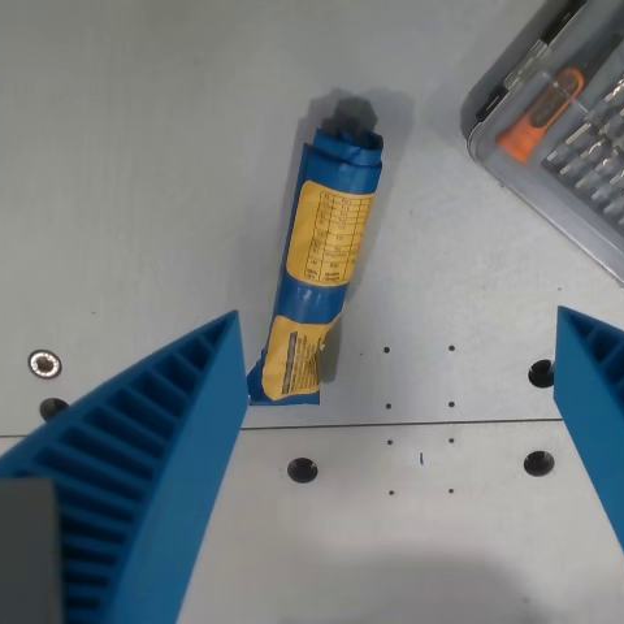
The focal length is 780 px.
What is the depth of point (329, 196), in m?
0.362
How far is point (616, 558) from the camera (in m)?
0.506
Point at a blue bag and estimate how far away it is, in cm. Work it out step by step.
Position in the image: (321, 254)
Edges: (283, 403), (351, 122)
Size in pixels = √((351 − 283)² + (403 − 122)²) = 289 px
Actual size ≈ 14.9 cm
Distance from the camera = focal length × actual size / size in pixels = 780 × 14.9 / 289 = 40.2 cm
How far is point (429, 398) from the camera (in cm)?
45.2
